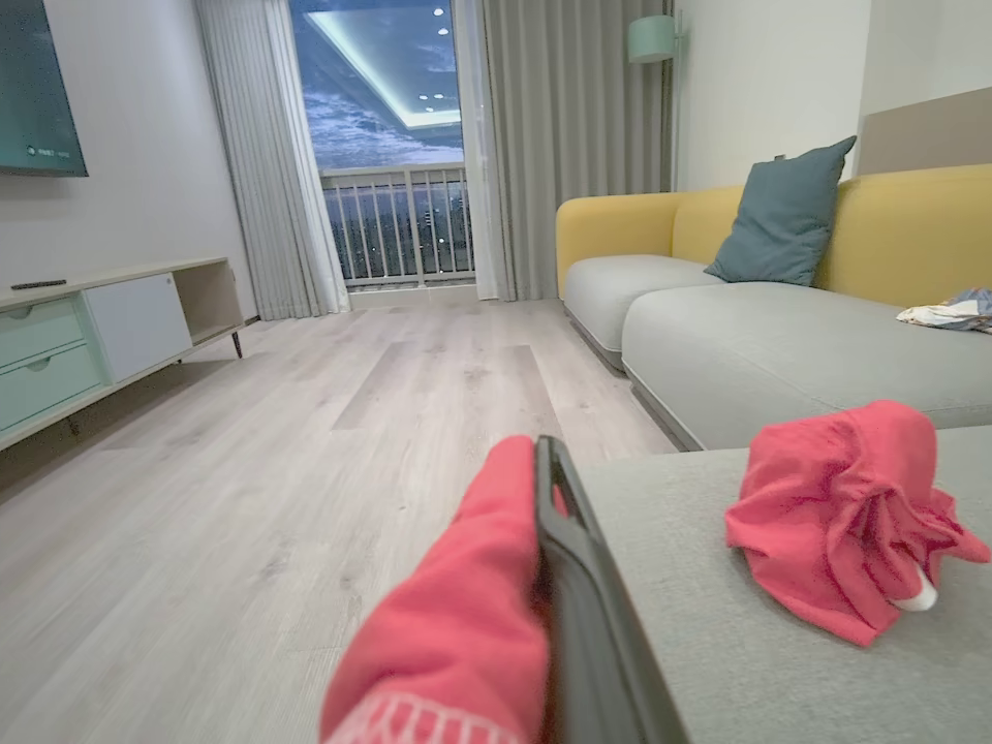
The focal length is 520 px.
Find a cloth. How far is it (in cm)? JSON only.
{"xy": [840, 515], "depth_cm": 31.0}
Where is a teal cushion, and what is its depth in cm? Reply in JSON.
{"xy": [771, 251], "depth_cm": 159.4}
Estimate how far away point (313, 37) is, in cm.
341.1
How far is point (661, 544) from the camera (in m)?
0.407
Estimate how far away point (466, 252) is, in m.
3.916
